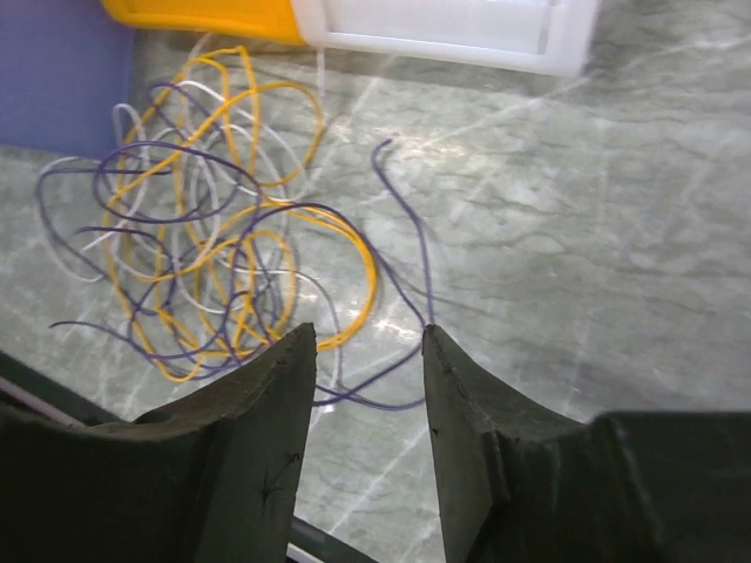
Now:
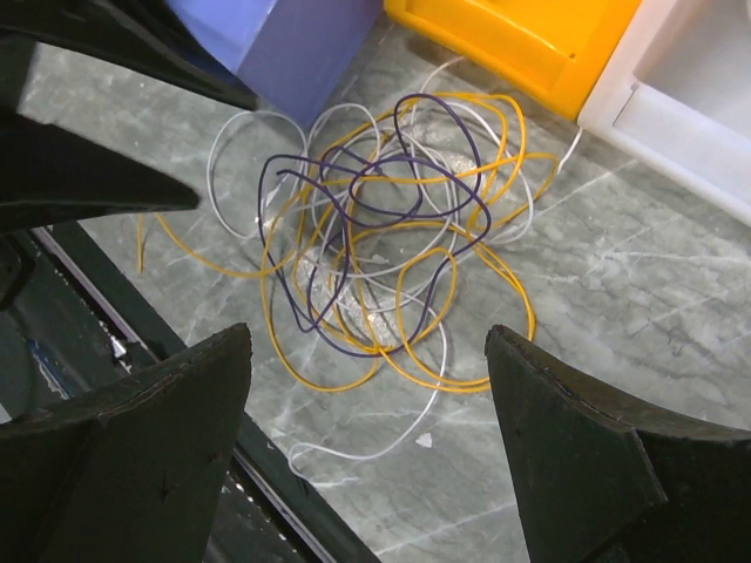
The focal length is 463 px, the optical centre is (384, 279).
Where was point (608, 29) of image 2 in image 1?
out of view
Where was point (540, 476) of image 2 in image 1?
on the gripper
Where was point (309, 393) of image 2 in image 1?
hidden
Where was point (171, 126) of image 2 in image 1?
[15, 214]
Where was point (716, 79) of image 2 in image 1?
out of view
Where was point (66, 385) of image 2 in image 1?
hidden
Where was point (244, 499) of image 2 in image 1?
hidden
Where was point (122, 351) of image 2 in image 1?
hidden
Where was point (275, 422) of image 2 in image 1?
hidden
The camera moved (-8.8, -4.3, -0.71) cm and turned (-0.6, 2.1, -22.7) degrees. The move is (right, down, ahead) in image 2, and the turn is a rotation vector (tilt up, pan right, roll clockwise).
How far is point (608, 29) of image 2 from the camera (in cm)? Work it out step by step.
Same point in image 1: out of view, so can't triangulate
Estimated depth ≈ 18.2 cm
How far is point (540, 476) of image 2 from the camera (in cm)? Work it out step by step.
Same point in image 1: it moves with the camera, so can't triangulate
Estimated depth ≈ 9.8 cm
